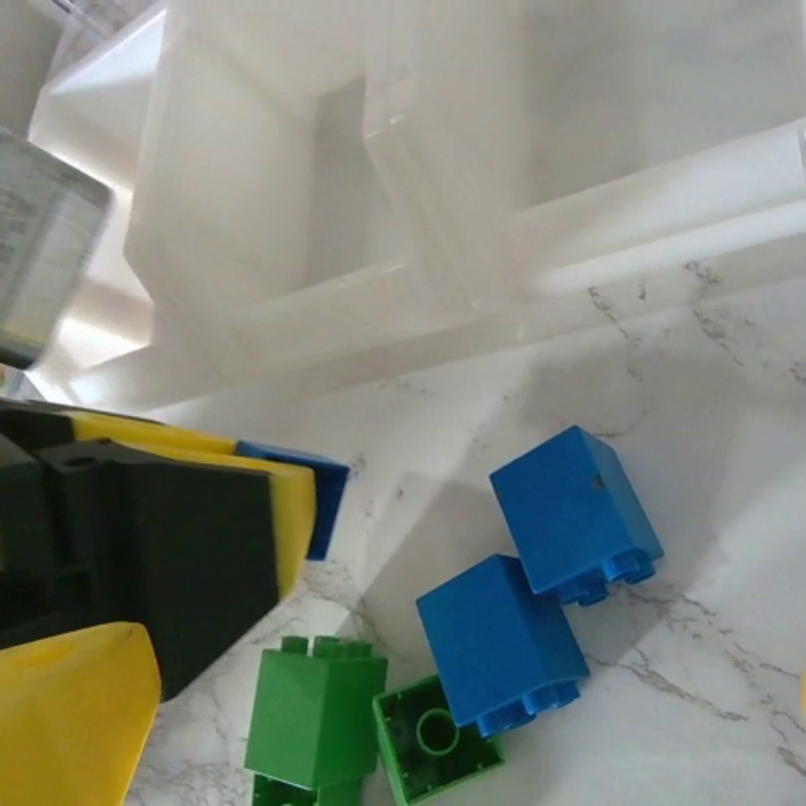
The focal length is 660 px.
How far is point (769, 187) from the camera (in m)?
0.18
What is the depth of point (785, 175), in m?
0.17
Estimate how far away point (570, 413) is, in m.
0.23
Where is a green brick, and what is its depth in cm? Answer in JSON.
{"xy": [430, 756], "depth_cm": 19.6}
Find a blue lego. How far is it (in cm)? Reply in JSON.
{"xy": [507, 655], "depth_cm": 18.2}
